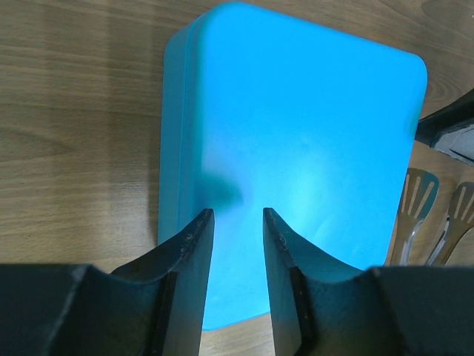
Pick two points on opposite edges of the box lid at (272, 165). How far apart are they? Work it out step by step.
True size ≈ 17.9 cm
Edges: (234, 323), (307, 22)
Apparent size = √((307 − 234)² + (323 − 22)²) = 310 px
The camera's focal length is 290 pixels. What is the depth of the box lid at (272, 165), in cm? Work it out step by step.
Distance from the camera = focal length × true size ÷ apparent size = 290 × 17.9 ÷ 310 = 16.7 cm
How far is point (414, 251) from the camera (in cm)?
39.2
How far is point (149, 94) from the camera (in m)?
0.193
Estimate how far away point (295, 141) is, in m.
0.169
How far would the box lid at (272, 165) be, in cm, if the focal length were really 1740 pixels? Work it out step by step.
Distance from the camera = focal length × true size ÷ apparent size = 1740 × 17.9 ÷ 310 = 100.5 cm
